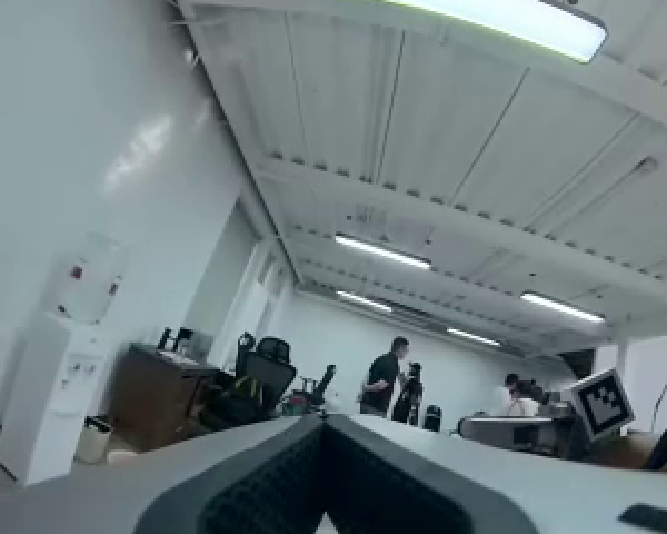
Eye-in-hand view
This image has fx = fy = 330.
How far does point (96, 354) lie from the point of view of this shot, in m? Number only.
1.48
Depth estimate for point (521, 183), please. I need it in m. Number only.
2.54
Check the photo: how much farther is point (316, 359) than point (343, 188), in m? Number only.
1.82
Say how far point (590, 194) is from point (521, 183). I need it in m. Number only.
0.58
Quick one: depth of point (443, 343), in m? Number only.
5.32
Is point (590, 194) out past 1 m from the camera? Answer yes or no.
yes
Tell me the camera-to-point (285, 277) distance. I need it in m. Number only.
5.03
